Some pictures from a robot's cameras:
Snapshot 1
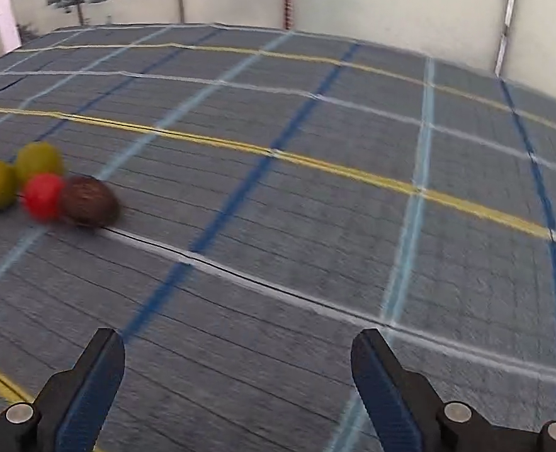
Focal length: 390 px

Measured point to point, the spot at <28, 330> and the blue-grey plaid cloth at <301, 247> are 150 mm apart.
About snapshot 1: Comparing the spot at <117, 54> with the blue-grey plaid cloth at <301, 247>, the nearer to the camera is the blue-grey plaid cloth at <301, 247>.
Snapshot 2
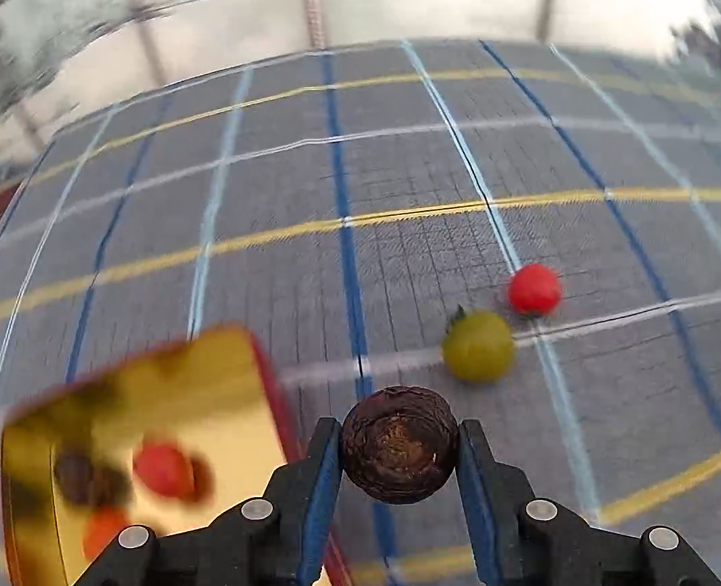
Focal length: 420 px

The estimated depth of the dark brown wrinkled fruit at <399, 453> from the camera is 103 mm.
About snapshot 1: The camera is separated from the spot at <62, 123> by 318 mm.
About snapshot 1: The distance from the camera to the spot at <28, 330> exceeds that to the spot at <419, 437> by 89 mm.
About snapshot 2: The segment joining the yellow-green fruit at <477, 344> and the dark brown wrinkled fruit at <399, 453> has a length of 103 mm.
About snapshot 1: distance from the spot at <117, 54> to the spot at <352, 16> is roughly 547 mm
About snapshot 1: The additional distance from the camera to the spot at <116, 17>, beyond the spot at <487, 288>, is 1014 mm.
